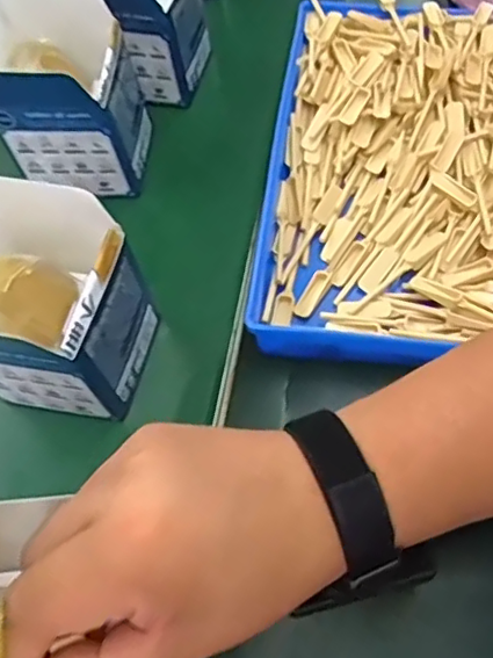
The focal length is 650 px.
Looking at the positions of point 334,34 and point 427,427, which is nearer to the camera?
point 427,427

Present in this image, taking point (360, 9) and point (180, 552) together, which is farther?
point (360, 9)

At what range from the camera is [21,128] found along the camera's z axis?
1.492 ft

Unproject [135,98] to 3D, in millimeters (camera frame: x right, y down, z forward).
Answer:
(-84, -180, 513)

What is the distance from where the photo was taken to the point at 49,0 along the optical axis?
45.6 cm

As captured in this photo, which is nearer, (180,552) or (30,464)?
(180,552)

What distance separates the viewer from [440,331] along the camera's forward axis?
40.3 centimetres

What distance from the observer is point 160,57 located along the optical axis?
20.06 inches

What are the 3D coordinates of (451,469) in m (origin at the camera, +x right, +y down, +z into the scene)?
(0.087, 0.059, 0.266)

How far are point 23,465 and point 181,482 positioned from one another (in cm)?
23.4

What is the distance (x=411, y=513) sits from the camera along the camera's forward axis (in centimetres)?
26.6

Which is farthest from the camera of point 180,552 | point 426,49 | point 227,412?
point 426,49

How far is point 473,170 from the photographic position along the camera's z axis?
1.433 feet

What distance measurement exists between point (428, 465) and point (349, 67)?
1.150ft

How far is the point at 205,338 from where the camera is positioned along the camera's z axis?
0.450 metres

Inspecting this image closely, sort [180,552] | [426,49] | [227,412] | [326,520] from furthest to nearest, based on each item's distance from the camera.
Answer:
[426,49] > [227,412] > [326,520] > [180,552]

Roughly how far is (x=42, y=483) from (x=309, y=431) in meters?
0.217

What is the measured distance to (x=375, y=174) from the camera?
0.464m

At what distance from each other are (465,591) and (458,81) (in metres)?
0.353

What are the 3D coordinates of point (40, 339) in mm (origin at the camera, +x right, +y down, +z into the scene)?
(-113, 5, 383)

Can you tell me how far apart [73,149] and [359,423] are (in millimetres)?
306

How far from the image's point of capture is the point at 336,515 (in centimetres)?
25.5

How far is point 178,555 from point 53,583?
0.040 metres
